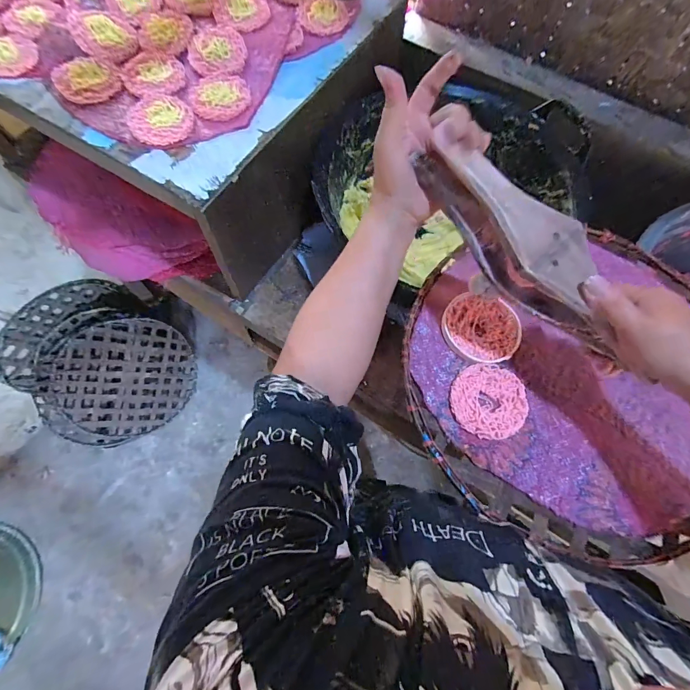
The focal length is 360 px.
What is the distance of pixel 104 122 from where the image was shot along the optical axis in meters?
0.461

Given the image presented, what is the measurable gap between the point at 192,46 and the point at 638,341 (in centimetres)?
64.1

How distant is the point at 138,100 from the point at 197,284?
286 mm

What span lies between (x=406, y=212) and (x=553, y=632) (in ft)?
1.056

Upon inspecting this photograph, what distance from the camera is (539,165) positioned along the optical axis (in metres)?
0.627

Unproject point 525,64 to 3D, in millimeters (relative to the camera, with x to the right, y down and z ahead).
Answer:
(374, -579, 751)

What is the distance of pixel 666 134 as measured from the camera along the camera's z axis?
72.9 centimetres

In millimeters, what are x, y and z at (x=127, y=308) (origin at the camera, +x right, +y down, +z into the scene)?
(-738, -124, 1233)

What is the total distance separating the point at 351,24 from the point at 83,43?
14.89 inches

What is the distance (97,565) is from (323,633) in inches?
56.16

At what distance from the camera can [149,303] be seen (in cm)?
128.0

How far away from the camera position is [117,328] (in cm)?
116.5

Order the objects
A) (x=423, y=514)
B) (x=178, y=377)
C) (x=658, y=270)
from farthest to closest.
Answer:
(x=178, y=377), (x=658, y=270), (x=423, y=514)

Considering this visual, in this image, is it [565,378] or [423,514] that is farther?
[565,378]

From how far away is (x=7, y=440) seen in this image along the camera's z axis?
1.190 metres

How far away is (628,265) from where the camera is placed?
1.530ft

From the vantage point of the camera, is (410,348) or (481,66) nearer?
(410,348)

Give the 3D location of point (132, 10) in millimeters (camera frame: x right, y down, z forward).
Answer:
(-308, -484, 527)

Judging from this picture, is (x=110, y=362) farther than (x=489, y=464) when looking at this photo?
Yes

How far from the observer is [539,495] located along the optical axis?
1.159ft

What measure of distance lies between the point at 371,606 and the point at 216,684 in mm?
73

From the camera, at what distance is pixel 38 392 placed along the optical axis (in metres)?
1.101

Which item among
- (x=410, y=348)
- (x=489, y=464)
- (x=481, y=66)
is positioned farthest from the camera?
(x=481, y=66)
